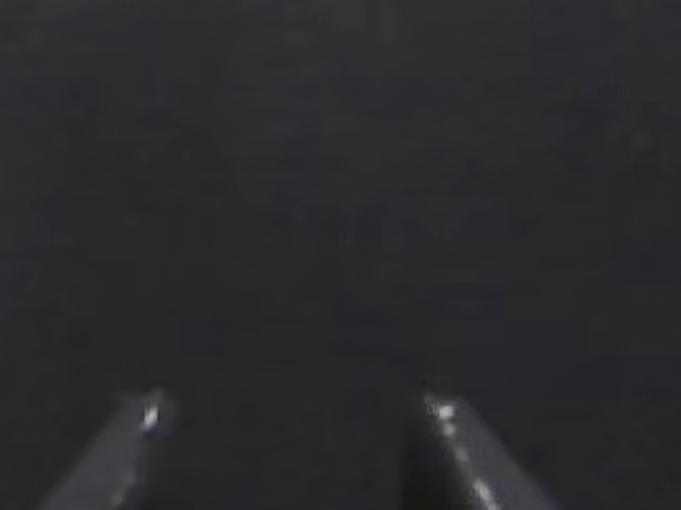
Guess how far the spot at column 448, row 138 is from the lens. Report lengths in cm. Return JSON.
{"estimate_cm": 38.7}
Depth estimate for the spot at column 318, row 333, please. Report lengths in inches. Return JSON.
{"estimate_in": 13.4}
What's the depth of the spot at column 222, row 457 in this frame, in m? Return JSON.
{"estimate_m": 0.317}
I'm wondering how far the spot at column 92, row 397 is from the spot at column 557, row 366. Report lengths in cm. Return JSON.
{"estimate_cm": 12.3}
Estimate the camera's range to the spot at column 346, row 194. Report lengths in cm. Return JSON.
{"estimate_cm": 37.1}
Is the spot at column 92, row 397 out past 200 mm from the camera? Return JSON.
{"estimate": true}
